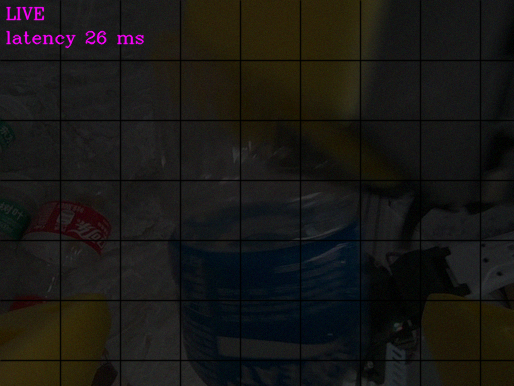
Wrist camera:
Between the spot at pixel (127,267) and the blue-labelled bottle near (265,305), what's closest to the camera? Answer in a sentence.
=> Comparing the spot at pixel (127,267) and the blue-labelled bottle near (265,305), the smaller distance from the camera belongs to the blue-labelled bottle near (265,305).
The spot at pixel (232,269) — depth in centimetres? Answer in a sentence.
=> In camera coordinates, the spot at pixel (232,269) has a depth of 7.9 centimetres.
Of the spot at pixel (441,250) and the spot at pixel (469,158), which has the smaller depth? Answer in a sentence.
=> Between the spot at pixel (441,250) and the spot at pixel (469,158), the one that comes first in depth is the spot at pixel (469,158).
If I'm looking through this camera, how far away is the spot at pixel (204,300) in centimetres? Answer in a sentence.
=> The picture puts the spot at pixel (204,300) at a depth of 8.5 centimetres.
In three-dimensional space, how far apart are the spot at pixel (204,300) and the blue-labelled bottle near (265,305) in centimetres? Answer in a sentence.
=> As the crow flies, the spot at pixel (204,300) to the blue-labelled bottle near (265,305) is 1.7 centimetres.
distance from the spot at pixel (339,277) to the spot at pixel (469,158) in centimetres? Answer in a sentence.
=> The real-world distance between the spot at pixel (339,277) and the spot at pixel (469,158) is approximately 4.3 centimetres.
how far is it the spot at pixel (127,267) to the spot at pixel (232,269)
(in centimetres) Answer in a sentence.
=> The straight-line distance between the spot at pixel (127,267) and the spot at pixel (232,269) is 27.9 centimetres.
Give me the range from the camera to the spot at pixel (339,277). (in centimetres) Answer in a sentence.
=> The depth of the spot at pixel (339,277) is 8.5 centimetres.
